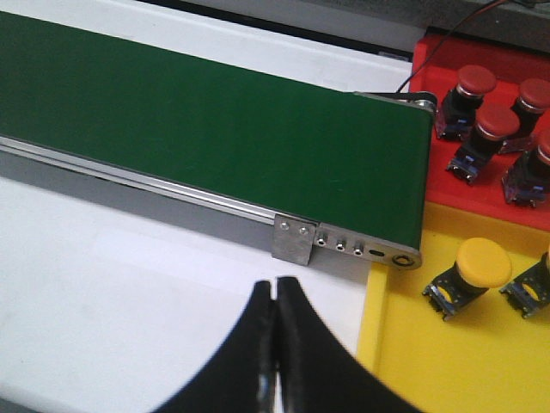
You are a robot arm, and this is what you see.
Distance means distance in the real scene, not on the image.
For the log: distance between point (521, 63) and point (324, 190)?

Approximately 13.3 in.

How far is point (153, 331) from me, looking through this camera?

Roughly 13.3 in.

how far is it point (433, 22) to point (483, 212)

9.5 in

How far off is point (324, 190) from whoever took this picture?

Maybe 13.3 in.

If I'm looking through this camera, how far away is point (433, 22)?

It's 19.3 in away.

please estimate depth for point (262, 296)

Around 4.0 in.

